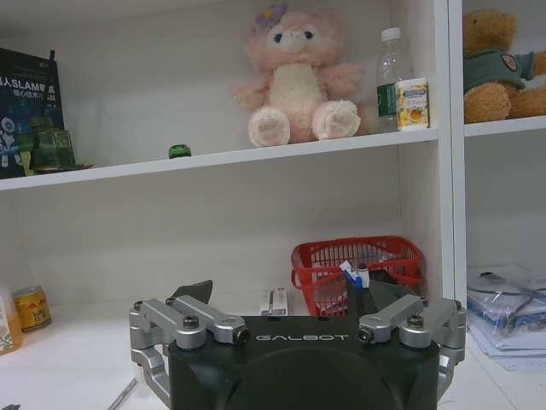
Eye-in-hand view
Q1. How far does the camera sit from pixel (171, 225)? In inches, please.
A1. About 32.7 in.

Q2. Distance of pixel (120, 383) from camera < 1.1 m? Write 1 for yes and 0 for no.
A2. 1

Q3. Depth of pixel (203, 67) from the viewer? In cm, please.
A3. About 75.1 cm.

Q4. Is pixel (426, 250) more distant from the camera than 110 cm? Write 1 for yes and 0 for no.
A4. 0

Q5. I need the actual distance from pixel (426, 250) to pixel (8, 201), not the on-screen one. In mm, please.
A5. About 984 mm.

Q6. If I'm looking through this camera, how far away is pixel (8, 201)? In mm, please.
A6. About 841 mm.

